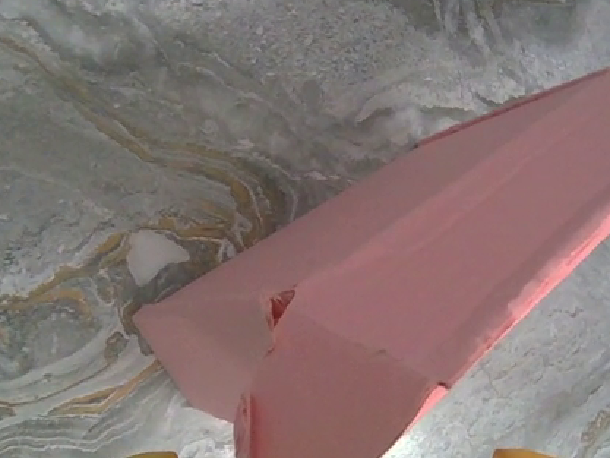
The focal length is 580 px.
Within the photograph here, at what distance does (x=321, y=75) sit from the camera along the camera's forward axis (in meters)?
0.252

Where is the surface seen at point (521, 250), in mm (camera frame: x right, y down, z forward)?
(40, 4, 104)

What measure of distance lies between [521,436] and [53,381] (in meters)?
0.224

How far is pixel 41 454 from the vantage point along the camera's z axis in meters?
0.177

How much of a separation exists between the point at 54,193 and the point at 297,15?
0.126 meters

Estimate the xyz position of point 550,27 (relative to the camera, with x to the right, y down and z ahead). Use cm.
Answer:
(14.5, -11.9, 34.0)

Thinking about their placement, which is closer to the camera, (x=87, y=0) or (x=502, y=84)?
(x=87, y=0)

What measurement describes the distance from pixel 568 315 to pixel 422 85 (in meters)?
0.152

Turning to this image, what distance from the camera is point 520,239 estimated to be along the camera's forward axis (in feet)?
0.354

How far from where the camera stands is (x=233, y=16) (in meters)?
0.235

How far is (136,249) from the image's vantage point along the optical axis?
202 millimetres

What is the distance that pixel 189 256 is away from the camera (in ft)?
0.692

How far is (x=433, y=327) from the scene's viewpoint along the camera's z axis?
0.297 feet

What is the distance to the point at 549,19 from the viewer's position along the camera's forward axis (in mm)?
341

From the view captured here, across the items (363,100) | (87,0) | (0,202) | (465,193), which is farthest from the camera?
(363,100)

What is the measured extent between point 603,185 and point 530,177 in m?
0.016

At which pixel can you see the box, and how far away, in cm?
(467, 224), 11.8 cm

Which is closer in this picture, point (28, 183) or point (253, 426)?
point (253, 426)
